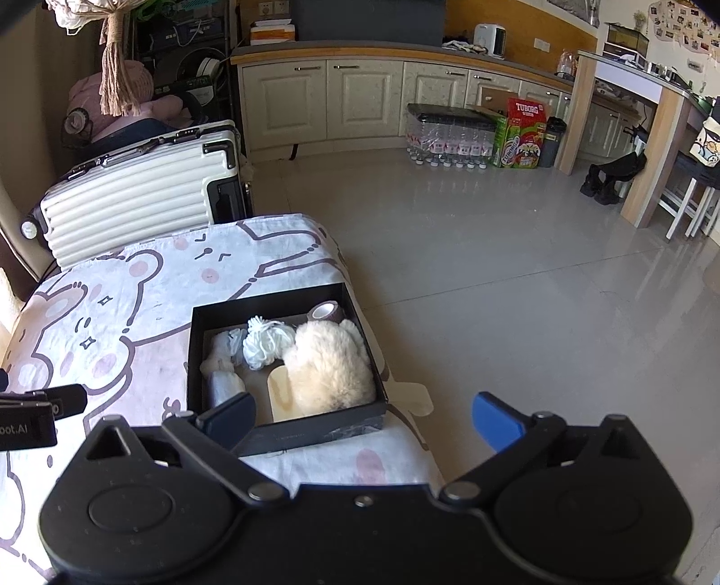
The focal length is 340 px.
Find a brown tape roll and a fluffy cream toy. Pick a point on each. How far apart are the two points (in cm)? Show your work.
Brown tape roll: pixel (326, 311), depth ≈ 43.0 cm
Fluffy cream toy: pixel (328, 362), depth ≈ 32.6 cm
Gap in the image plane ≈ 5.2 cm
Depth gap = 43.0 − 32.6 = 10.4 cm
Total distance = √(gap in the image plane² + depth gap²) = √(5.2² + 10.4²) = 11.6 cm
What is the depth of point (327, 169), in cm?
129.1
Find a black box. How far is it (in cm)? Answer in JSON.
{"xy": [353, 421], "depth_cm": 32.1}
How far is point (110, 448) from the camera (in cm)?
6.5
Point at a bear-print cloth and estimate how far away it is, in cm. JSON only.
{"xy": [106, 326], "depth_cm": 43.7}
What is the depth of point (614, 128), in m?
1.671
